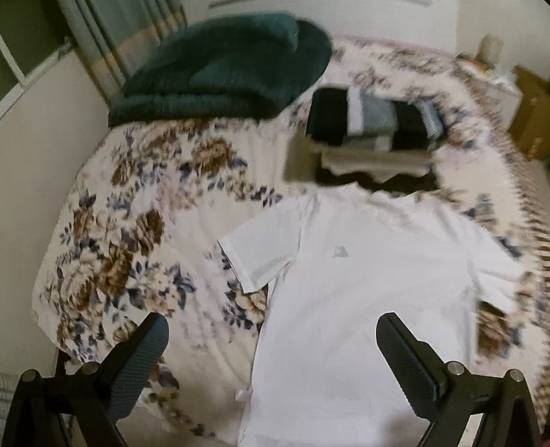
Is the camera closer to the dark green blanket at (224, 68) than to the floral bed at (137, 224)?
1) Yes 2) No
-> 2) No
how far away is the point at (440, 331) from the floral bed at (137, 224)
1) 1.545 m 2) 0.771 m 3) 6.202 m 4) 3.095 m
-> 2) 0.771 m
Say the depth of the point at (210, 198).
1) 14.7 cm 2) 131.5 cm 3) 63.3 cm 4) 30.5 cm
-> 3) 63.3 cm
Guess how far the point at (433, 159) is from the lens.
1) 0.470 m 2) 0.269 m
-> 1) 0.470 m
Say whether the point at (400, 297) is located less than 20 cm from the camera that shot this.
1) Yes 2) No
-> 2) No
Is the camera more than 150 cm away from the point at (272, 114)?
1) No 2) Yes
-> 1) No
